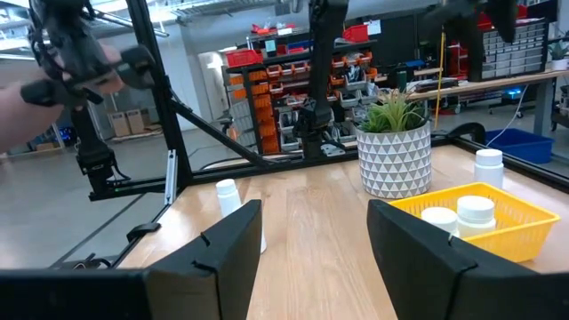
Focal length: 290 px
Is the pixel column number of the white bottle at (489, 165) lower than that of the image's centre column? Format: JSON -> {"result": "no"}
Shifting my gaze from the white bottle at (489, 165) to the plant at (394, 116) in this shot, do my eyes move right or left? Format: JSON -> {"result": "left"}
